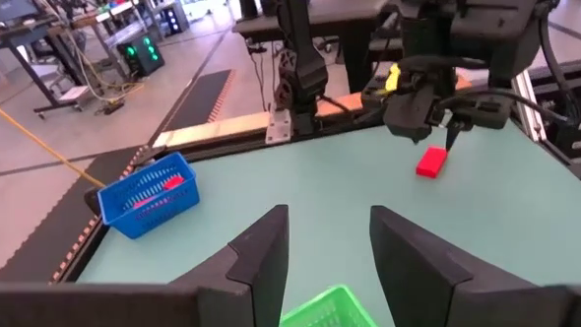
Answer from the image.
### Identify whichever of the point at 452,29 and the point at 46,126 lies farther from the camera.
the point at 46,126

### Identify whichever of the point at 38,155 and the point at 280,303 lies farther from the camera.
the point at 38,155

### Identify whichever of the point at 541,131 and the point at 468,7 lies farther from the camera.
the point at 541,131

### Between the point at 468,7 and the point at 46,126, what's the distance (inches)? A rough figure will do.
about 174in

